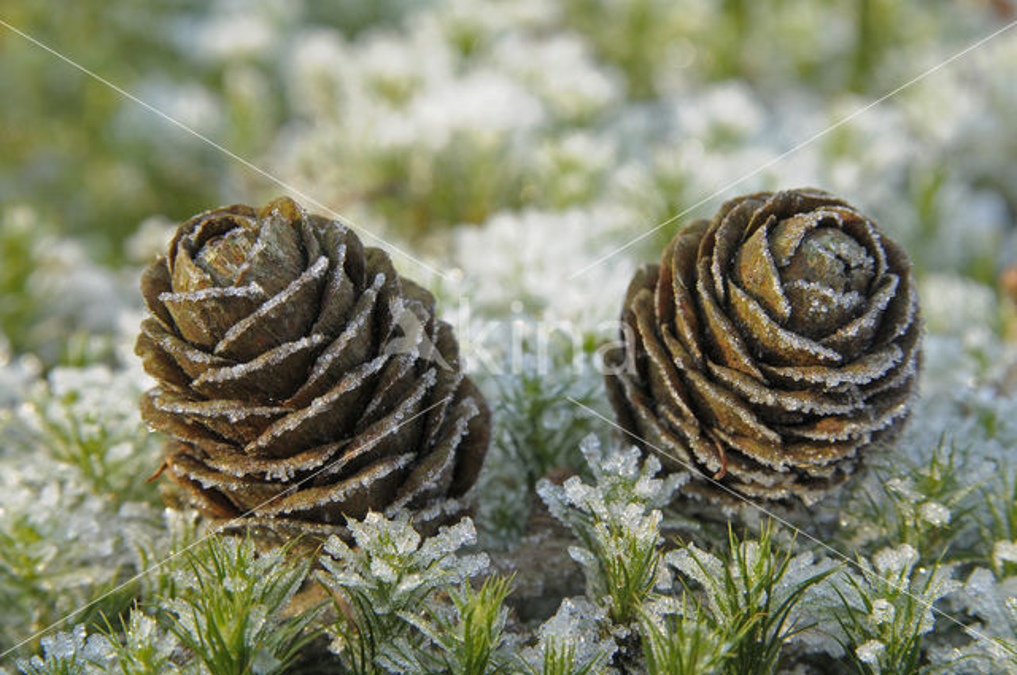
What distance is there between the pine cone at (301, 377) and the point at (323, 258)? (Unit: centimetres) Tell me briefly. I get 0.9 centimeters.
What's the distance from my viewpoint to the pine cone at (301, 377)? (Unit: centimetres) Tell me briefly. Approximately 9.2 centimeters.
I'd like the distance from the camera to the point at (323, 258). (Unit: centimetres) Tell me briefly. It's 9.1 centimeters away.
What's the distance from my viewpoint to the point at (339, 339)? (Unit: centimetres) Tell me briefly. Roughly 9.1 centimeters from the viewpoint.
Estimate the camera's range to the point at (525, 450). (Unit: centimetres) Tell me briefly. It's 11.1 centimeters away.
